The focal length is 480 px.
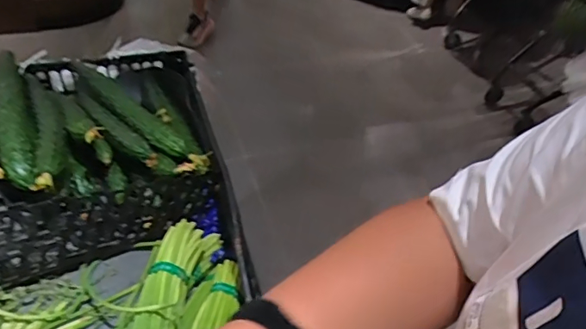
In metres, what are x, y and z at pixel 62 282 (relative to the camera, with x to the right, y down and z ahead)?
(-0.271, 0.139, 0.567)

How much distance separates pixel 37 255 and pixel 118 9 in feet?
7.15

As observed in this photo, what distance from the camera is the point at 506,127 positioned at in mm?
2248

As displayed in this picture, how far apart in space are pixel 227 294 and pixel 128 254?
0.15 meters

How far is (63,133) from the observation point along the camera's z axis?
646 mm

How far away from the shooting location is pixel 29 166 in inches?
22.98

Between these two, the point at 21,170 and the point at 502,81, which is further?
the point at 502,81

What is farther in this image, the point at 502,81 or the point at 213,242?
the point at 502,81

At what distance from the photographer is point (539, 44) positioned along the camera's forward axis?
92.14 inches

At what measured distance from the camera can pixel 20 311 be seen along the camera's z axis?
0.53m

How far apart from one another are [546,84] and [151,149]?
2475 millimetres

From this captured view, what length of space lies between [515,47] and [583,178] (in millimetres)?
2326

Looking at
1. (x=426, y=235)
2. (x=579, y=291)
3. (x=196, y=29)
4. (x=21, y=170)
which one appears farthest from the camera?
(x=196, y=29)

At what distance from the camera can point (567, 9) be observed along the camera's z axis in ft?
6.83

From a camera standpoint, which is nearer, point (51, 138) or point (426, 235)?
point (426, 235)

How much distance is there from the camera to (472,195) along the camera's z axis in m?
0.32

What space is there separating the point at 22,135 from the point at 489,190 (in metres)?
0.56

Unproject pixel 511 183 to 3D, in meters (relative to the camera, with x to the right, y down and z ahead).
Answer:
(0.134, 0.011, 0.297)

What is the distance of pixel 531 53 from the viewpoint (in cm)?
236.3

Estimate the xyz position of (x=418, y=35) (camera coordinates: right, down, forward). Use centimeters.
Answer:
(64.9, -66.7, 249.9)

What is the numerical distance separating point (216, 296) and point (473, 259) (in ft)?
1.14

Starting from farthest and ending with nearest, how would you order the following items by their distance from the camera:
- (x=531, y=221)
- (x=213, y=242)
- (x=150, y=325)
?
(x=213, y=242) → (x=150, y=325) → (x=531, y=221)

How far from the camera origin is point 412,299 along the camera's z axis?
1.074ft
